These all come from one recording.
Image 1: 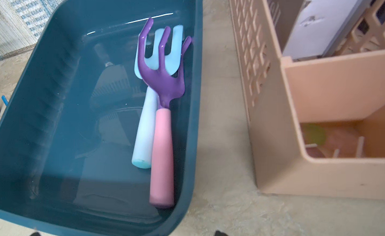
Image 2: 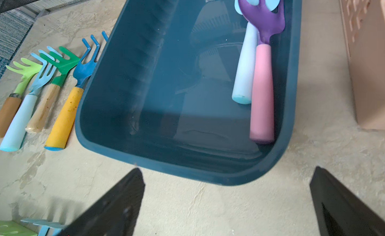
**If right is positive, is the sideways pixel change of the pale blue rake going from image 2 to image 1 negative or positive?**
negative

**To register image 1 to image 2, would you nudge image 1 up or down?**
up

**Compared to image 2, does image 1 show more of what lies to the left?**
no

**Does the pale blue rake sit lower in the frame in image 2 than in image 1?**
no

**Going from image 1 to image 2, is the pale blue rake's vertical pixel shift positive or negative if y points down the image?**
negative

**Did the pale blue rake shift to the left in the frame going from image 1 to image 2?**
no

